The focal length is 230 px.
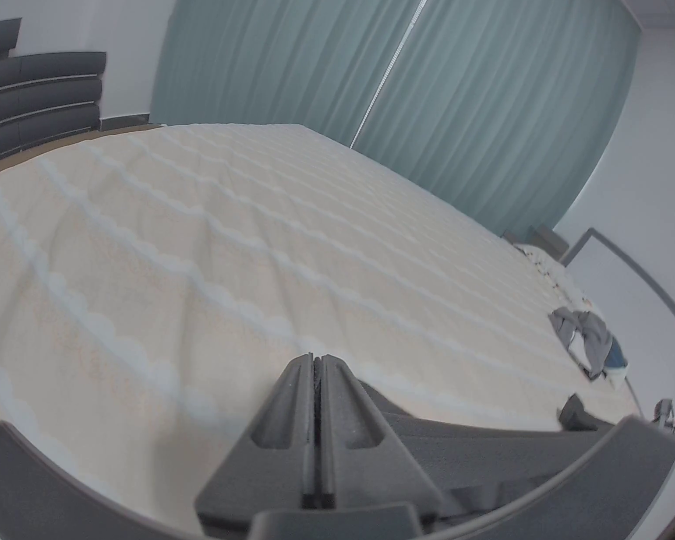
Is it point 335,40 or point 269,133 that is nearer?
point 269,133

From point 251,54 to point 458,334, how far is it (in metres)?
1.699

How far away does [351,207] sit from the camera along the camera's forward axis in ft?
1.391

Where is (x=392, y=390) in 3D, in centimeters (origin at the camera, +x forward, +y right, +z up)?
(17.8, 4.6, -10.0)

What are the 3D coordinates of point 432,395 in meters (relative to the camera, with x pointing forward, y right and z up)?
(0.191, 0.088, -0.116)

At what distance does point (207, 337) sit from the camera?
0.138 m

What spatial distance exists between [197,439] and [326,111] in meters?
1.492

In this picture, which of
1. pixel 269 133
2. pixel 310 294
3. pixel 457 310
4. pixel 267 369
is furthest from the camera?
pixel 269 133

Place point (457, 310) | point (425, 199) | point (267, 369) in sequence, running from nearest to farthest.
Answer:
point (267, 369)
point (457, 310)
point (425, 199)

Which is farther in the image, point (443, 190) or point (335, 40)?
point (443, 190)

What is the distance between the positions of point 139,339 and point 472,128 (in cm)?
164.5

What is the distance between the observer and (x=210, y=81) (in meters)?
1.068

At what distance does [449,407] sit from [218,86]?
1.848m

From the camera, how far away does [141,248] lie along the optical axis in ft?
0.501

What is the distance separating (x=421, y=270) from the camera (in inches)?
14.13

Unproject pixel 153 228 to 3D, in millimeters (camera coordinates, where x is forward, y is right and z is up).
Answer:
(173, -174, 36)

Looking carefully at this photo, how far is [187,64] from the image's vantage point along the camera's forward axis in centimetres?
97.5

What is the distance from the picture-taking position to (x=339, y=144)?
98.3 cm

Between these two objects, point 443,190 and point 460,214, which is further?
point 443,190

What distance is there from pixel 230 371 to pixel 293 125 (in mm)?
1094

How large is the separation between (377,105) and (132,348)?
1468 mm

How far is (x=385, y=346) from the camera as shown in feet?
0.688

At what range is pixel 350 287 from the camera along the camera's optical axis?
0.816ft
